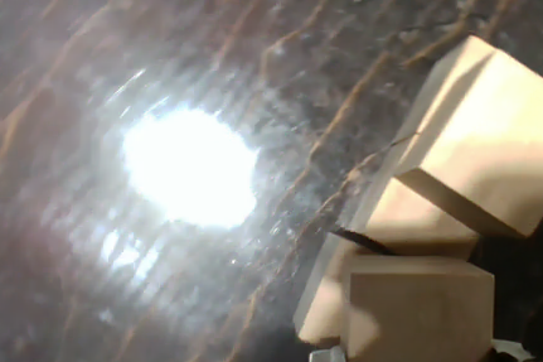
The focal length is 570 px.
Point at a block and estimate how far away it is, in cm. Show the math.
Pixel: (418, 315)
Opposite edges: (343, 329), (492, 332)
Span in the image = sqrt((492 - 343)**2 + (332 - 329)**2) = 149 px
Actual span ~ 4.6 cm
Depth = focal length * actual span / span in the image = 570 * 4.6 / 149 = 17.6 cm
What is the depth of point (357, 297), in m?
0.179
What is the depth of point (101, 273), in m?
0.287
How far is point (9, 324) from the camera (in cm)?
28.3
